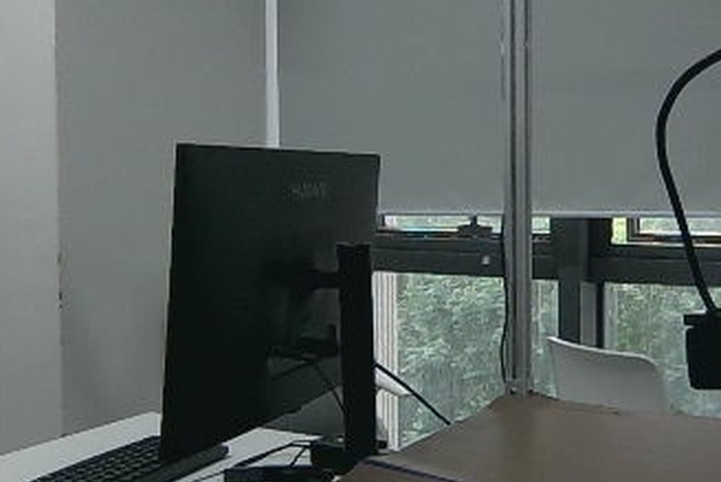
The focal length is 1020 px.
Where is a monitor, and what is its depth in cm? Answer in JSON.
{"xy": [269, 320], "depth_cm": 114.5}
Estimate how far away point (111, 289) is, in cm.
235.6
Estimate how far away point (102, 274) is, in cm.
233.3
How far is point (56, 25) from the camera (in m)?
2.18
